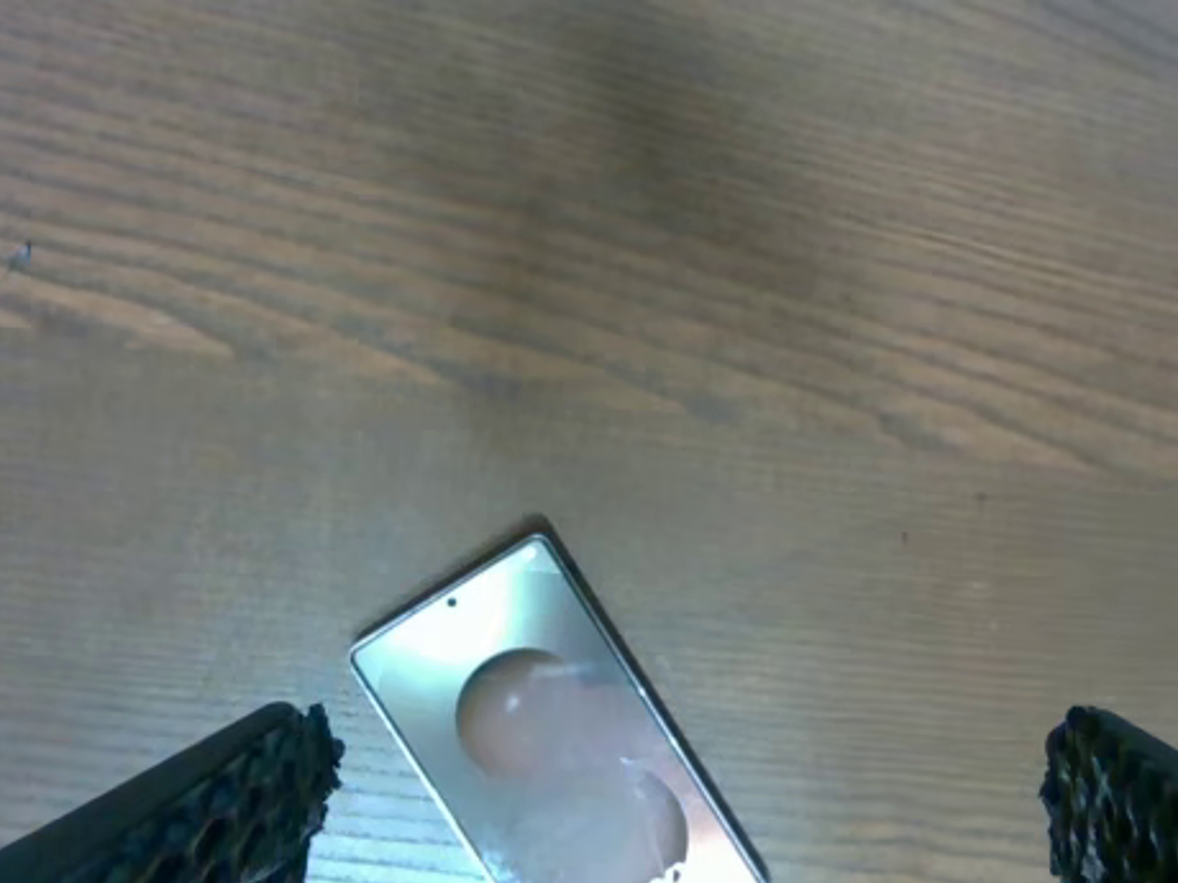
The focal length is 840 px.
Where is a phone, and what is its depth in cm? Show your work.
Location: (513, 694)
Edge pixels: (463, 837), (665, 711)
Size in the image = √((665 − 463)² + (837 − 711)²) = 238 px
Physical size ≈ 8.1 cm
Depth = focal length × physical size ÷ size in the image = 840 × 8.1 ÷ 238 = 28.6 cm
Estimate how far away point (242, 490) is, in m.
0.280
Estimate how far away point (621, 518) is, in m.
0.308
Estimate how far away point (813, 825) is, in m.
0.314
